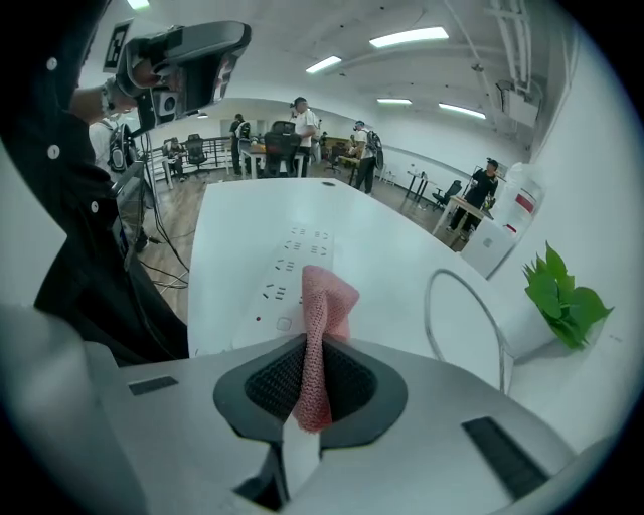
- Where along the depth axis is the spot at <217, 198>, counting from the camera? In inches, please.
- Approximately 15.9 inches.
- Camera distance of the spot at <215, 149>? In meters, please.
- 3.575 meters.
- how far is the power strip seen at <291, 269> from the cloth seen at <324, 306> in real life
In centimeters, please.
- Looks like 9.1 centimeters.
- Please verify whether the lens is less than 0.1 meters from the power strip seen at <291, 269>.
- no
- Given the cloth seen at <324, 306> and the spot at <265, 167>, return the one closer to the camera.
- The cloth seen at <324, 306> is nearer.
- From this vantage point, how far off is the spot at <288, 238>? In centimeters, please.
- About 23.7 centimeters.
